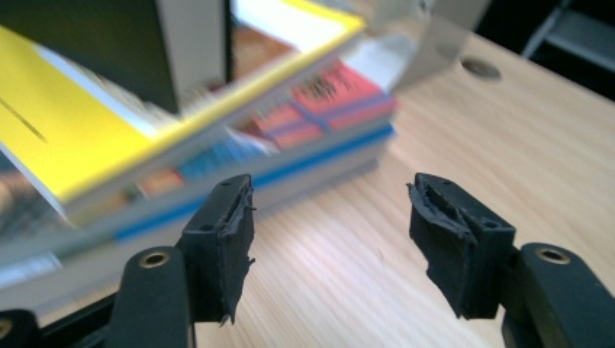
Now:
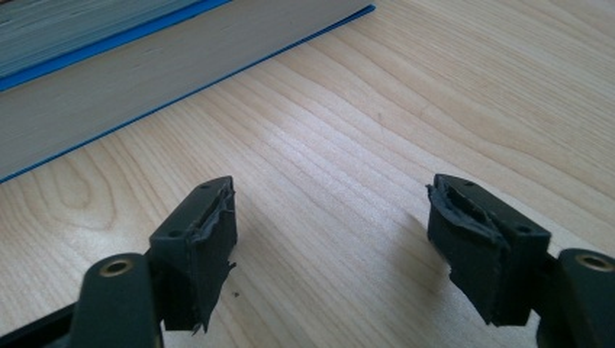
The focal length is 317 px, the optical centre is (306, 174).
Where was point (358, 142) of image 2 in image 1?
[366, 273]
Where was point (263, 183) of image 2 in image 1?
[301, 299]
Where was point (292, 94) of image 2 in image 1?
[321, 228]
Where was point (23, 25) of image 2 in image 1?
[177, 191]
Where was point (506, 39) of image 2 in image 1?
hidden
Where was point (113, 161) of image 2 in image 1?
hidden
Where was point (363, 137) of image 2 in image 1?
[369, 269]
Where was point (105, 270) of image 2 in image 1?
on the gripper
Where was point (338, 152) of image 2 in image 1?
[353, 280]
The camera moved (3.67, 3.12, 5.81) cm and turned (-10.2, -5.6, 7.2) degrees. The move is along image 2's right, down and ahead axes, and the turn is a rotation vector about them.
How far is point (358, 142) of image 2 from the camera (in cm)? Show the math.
In image 1: (366, 273)
Lens distortion: small
Without the rotation = (366, 273) rotated by (10.2, 5.6, -7.2) degrees = (404, 205)
Parallax in y = 205 - 142 = 63 px
Pixels from centre = 205 - 174 = 31 px
Depth = (focal length × move down - pixels from centre × move ahead) / parallax = (317 × 3.12 - 31 × 5.81) / 63 = (989.04 - 180.11) / 63 = 808.93 / 63 = 12.8 cm
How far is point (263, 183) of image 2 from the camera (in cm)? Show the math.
In image 1: (301, 299)
Lens distortion: small
Without the rotation = (301, 299) rotated by (10.2, 5.6, -7.2) degrees = (343, 236)
Parallax in x = 343 - 263 = 80 px
Pixels from centre = 343 - 306 = 37 px
Depth = (focal length × move right - pixels from centre × move ahead) / parallax = (317 × 3.67 - 37 × 5.81) / 80 = (1163.39 - 214.97) / 80 = 948.42 / 80 = 11.9 cm
